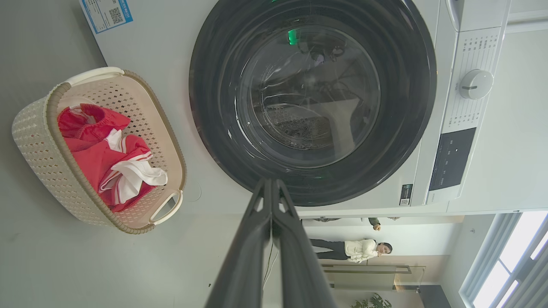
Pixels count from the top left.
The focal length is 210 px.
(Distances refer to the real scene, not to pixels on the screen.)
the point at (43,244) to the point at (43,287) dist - 7 cm
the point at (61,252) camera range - 37 cm
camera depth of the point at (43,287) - 33 cm
